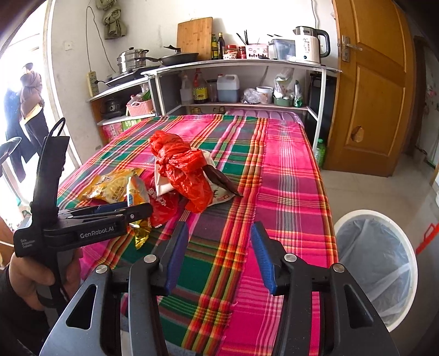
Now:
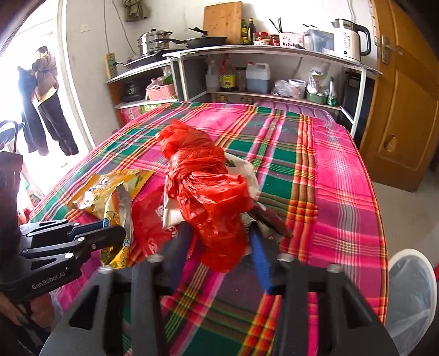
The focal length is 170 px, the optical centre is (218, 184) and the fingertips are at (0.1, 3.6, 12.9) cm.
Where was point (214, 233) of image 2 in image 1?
[190, 184]
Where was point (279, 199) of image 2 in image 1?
[233, 176]
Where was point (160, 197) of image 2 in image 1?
[152, 181]
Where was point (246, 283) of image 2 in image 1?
[212, 224]
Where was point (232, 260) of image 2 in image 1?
[200, 202]
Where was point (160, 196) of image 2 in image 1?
[152, 181]
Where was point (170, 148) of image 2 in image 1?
[158, 146]
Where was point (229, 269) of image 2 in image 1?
[201, 211]
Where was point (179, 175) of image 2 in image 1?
[166, 157]
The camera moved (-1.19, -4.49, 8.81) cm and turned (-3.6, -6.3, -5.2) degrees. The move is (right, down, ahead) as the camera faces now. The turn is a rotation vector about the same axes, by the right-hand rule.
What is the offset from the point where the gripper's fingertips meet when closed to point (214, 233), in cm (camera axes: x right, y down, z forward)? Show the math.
In image 1: (190, 184)
Lens distortion: small
With the camera's turn undone = (190, 184) rotated by (3.6, 6.3, 5.2) degrees = (209, 172)
Shift in y = 172 - 233 = -61 px
Pixels from centre = 172 - 184 = -12 px
Depth = (focal length * move down - pixels from centre * move ahead) / shift = (170 * (-4.49) - (-12) * 8.81) / (-61) = (-763.3 - (-105.72)) / (-61) = -657.58 / (-61) = 10.8 cm
Right of the camera ≈ -0.3 cm
Down from the camera ≈ 3.3 cm
From the fingertips = (right, down, depth) - fingertips = (-0.3, 3.3, 10.8) - (0.1, 3.6, 12.9) = (-0.4, -0.3, -2.1) cm
Between the fingers? yes
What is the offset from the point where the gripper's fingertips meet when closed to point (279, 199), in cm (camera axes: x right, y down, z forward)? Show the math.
In image 1: (233, 176)
Lens distortion: small
With the camera's turn undone = (233, 176) rotated by (3.6, 6.3, 5.2) degrees = (253, 167)
Shift in y = 167 - 199 = -32 px
Pixels from centre = 167 - 184 = -17 px
Depth = (focal length * move down - pixels from centre * move ahead) / shift = (170 * (-4.49) - (-17) * 8.81) / (-32) = (-763.3 - (-149.77)) / (-32) = -613.53 / (-32) = 19.2 cm
Right of the camera ≈ 7.2 cm
Down from the camera ≈ 1.8 cm
From the fingertips = (right, down, depth) - fingertips = (7.2, 1.8, 19.2) - (0.1, 3.6, 12.9) = (7.1, -1.8, 6.3) cm
Between the fingers? no
